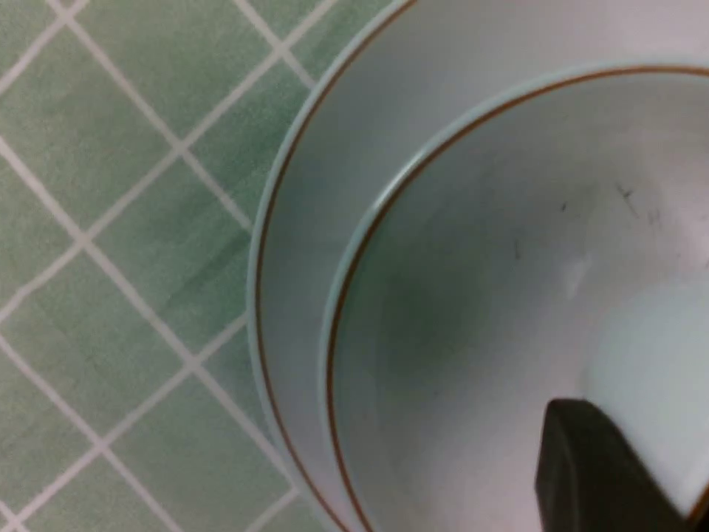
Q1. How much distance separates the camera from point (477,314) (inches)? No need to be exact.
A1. Roughly 7 inches from the viewpoint.

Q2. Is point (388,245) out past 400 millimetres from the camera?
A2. No.

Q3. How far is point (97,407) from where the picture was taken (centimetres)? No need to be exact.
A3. 20 centimetres, roughly.

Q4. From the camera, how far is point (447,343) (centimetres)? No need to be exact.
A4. 18 centimetres.

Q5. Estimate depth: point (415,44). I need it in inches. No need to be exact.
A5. That's 6 inches.

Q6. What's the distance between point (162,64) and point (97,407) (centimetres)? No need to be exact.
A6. Estimated: 10 centimetres.

